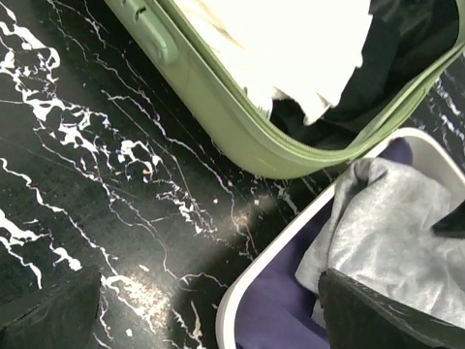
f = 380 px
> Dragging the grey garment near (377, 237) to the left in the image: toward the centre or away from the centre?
Toward the centre
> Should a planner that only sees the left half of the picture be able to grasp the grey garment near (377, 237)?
No
